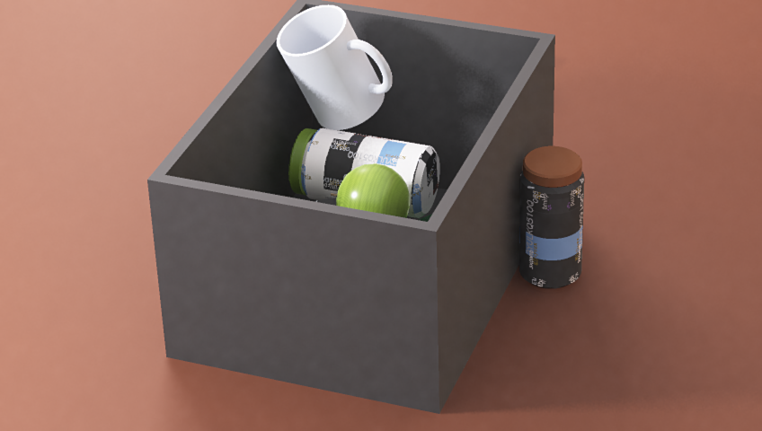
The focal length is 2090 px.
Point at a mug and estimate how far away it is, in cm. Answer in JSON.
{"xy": [333, 67], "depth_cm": 225.2}
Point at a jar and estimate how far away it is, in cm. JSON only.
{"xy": [348, 152], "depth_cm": 227.7}
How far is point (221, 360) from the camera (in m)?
2.154
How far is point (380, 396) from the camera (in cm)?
210.4
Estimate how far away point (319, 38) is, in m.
2.319
